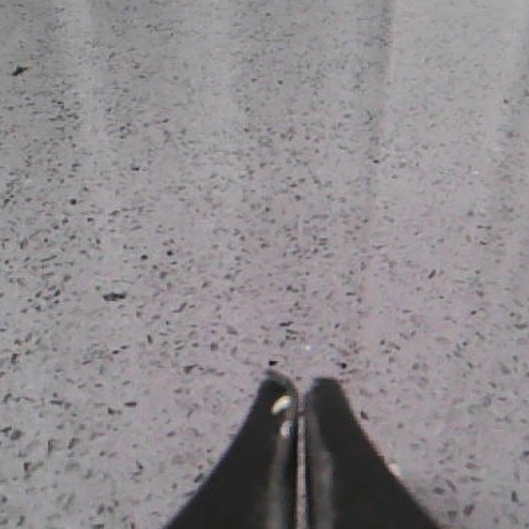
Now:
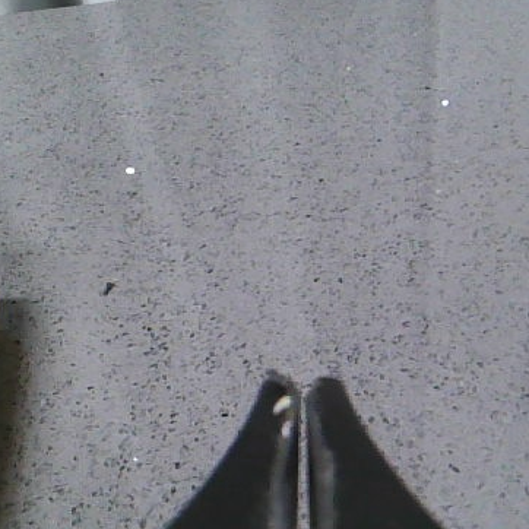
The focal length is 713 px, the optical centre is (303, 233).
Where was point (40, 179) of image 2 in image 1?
out of view
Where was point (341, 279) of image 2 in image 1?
[280, 80]
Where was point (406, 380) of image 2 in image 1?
[342, 153]
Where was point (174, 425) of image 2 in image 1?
[75, 173]
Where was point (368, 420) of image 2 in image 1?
[297, 179]
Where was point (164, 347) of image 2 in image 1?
[74, 115]
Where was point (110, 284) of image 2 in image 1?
[21, 68]
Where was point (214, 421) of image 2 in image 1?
[121, 172]
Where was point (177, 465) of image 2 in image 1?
[72, 201]
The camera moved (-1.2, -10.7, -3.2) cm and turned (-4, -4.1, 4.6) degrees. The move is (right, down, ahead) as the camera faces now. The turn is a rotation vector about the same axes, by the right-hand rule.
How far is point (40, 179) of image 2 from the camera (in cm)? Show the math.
In image 1: out of view, so can't triangulate
Depth ~ 41.4 cm
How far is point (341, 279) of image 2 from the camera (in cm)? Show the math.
In image 1: (280, 80)
Lens distortion: small
With the camera's turn undone = (280, 80) rotated by (4, 4.1, -4.6) degrees = (317, 27)
Shift in y = 27 - 279 = -252 px
Pixels from centre = 27 - 233 = -206 px
Depth = (focal length * move down - pixels from centre * move ahead) / shift = (713 * (-10.7) - (-206) * (-3.2)) / (-252) = (-7629.1 - 659.2) / (-252) = -8288.3 / (-252) = 32.9 cm
